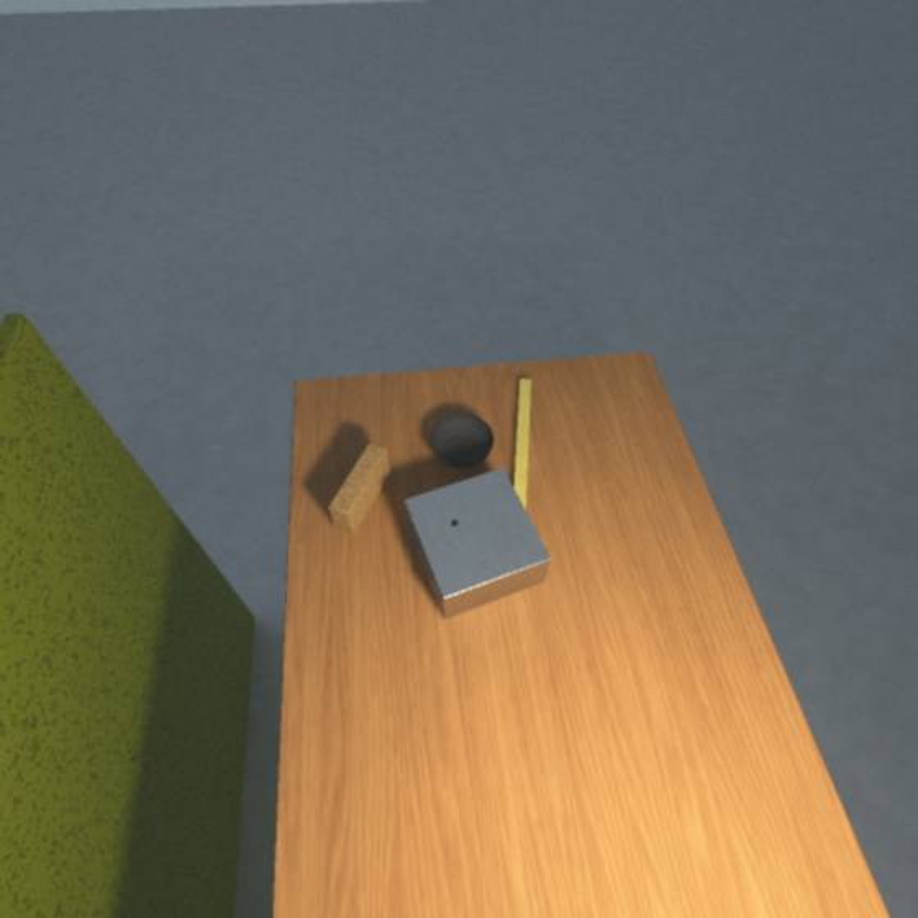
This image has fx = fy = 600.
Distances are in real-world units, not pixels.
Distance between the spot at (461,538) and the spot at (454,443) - 0.18 m
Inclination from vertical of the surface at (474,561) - 90 degrees
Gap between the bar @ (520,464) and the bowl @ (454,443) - 0.03 m
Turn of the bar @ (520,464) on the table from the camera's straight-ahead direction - 5 degrees
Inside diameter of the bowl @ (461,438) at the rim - 0.08 m
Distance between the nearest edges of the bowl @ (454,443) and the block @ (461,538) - 0.04 m
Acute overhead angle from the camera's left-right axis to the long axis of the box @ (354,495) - 67 degrees
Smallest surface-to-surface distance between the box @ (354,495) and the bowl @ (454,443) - 0.06 m
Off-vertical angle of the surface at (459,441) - 88 degrees
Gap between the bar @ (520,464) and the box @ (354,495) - 0.16 m
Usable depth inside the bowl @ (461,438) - 0.02 m
